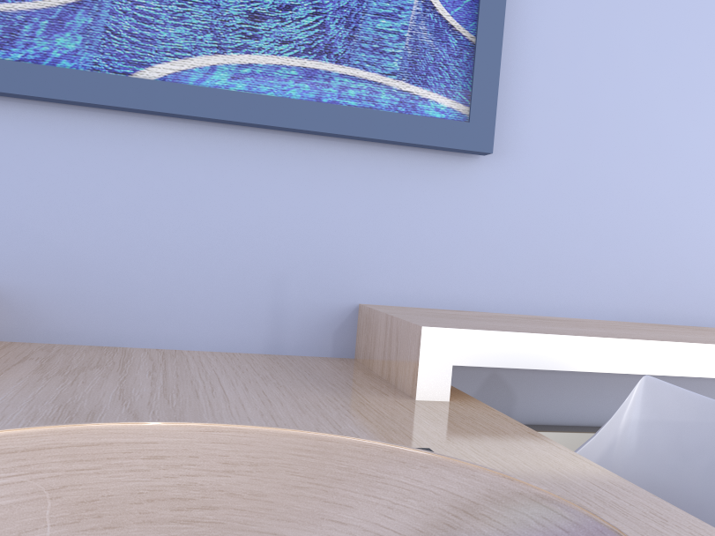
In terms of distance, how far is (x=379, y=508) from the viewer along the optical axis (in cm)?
55

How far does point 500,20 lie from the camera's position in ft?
5.57

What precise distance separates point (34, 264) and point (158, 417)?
27.9 inches

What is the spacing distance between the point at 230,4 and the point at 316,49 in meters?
0.19

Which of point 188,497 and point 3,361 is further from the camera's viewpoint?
point 3,361

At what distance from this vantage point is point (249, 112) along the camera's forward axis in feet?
5.20

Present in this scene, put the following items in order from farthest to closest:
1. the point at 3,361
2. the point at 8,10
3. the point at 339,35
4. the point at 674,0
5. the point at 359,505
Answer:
the point at 674,0 → the point at 339,35 → the point at 8,10 → the point at 3,361 → the point at 359,505

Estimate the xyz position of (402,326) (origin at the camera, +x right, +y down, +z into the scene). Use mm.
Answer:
(80, 104, 1386)

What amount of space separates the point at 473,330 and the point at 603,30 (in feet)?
3.07

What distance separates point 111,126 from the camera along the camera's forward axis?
1598 mm

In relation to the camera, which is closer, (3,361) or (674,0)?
(3,361)

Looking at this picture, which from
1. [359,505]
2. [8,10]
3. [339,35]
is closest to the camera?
[359,505]

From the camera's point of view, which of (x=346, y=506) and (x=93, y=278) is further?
(x=93, y=278)

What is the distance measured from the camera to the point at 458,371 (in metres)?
1.78

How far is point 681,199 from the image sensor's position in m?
1.90

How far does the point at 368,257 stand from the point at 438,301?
7.5 inches

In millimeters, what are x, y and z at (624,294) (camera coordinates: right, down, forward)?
(647, 65, 1870)

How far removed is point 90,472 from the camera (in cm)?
57

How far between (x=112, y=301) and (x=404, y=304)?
619 mm

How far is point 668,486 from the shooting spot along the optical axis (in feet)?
3.88

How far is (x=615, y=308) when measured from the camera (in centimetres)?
187

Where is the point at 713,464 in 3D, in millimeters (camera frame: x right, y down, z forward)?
(524, 289, 1128)

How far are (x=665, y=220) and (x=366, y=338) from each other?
82 cm
